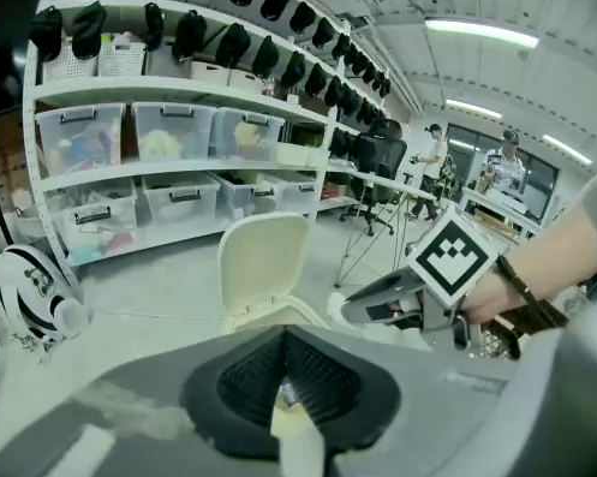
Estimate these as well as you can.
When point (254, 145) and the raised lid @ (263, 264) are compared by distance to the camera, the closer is the raised lid @ (263, 264).
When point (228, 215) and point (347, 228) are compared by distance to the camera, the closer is point (228, 215).
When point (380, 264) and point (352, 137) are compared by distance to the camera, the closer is point (380, 264).
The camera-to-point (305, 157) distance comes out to 1.29 metres.
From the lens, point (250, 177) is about 1.35 metres away.
